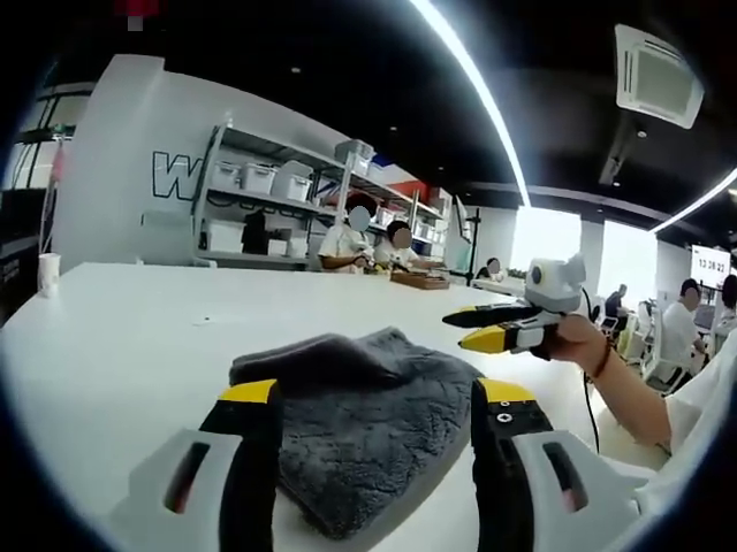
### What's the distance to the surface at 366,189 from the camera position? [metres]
Estimated at 3.4 m.

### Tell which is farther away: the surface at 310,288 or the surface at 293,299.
Looks like the surface at 310,288.

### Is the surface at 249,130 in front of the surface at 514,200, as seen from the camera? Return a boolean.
True

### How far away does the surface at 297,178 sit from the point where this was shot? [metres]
Maybe 2.2 m.

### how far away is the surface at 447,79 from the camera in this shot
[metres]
The depth is 1.8 m.

